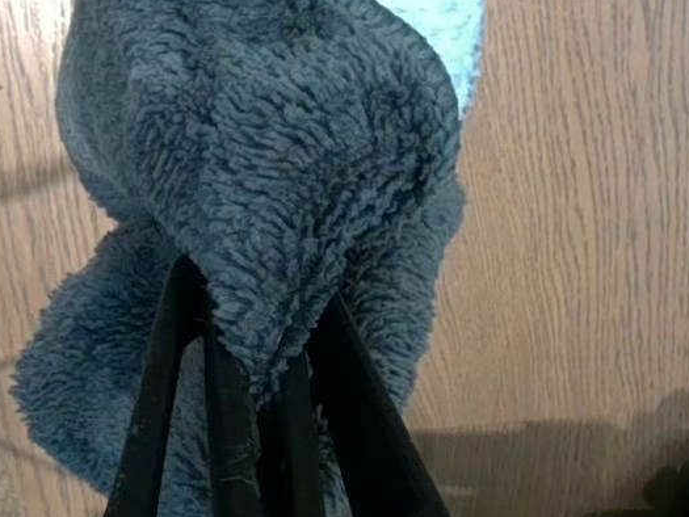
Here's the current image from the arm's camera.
The distance from the camera to the spot at (564, 235) is 53.9 cm.
The depth of the spot at (559, 345) is 56.5 cm.
Out of the spot at (605, 396) and the spot at (70, 256), closest to the camera is the spot at (70, 256).
The direct distance between the spot at (559, 345) and the spot at (604, 284) works out to 4.6 cm.
The spot at (575, 343) is at a depth of 56.6 cm.
The spot at (604, 284) has a depth from the camera of 55.4 cm.
From where the picture was taken, the spot at (641, 120) is about 52.0 cm away.
